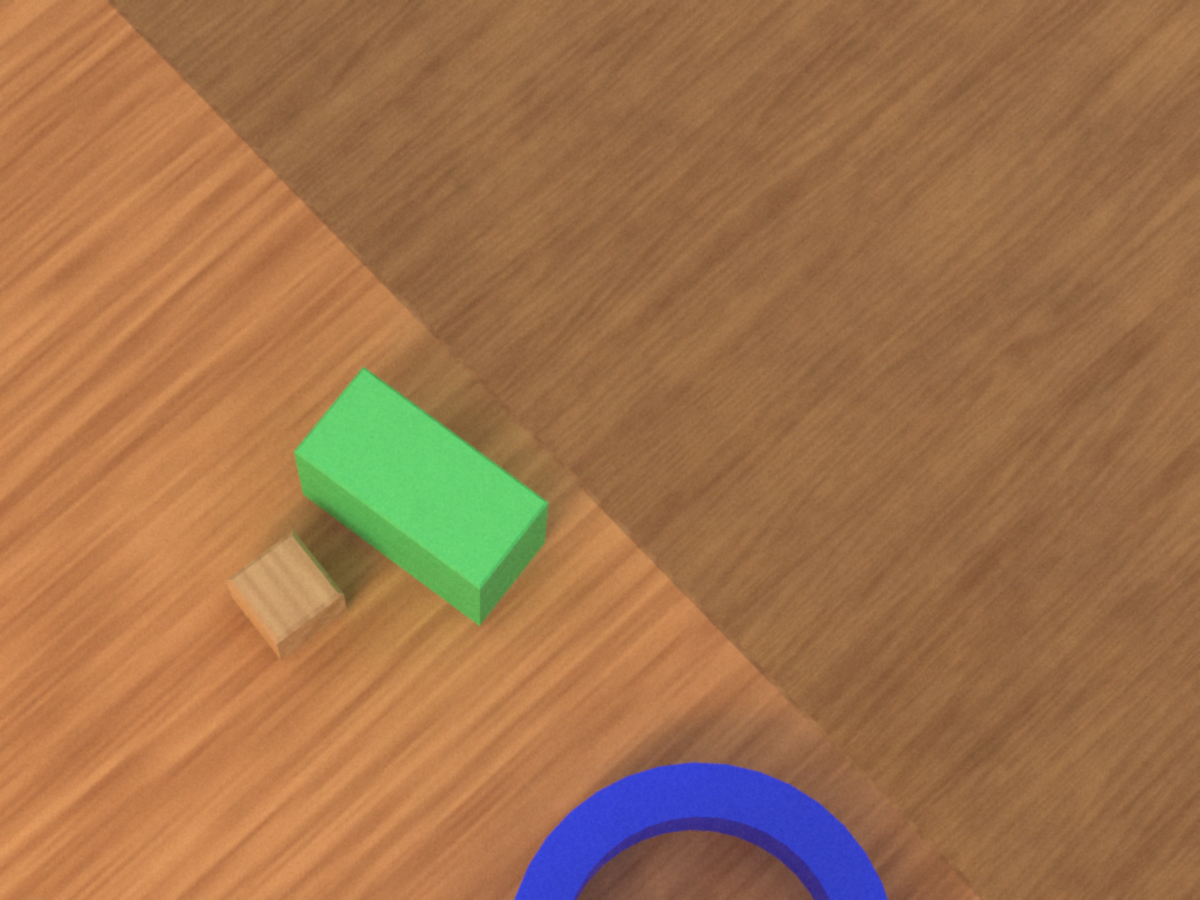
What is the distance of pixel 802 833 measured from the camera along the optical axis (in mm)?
787

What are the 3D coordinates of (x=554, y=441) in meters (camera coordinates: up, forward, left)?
(0.004, 1.496, 0.023)

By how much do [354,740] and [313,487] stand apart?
0.072m

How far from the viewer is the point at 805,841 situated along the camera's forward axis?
0.787 metres

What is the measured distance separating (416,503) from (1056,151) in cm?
83.9

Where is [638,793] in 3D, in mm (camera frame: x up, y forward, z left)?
(-93, 788, -10)

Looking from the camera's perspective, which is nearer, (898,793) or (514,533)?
(514,533)

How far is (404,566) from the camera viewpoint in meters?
0.822

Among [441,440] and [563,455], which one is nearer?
[441,440]

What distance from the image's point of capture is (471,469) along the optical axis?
0.789 meters

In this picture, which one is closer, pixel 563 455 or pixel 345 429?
pixel 345 429

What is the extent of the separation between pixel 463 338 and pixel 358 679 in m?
0.702

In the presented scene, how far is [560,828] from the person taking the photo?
0.785 meters

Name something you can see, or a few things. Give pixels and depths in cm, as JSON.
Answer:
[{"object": "cube", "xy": [287, 595], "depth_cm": 80.1}]

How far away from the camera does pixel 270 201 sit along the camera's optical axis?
0.858 meters

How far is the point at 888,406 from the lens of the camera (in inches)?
59.38

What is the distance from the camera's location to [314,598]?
80.1 cm

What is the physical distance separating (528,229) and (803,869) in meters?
0.775
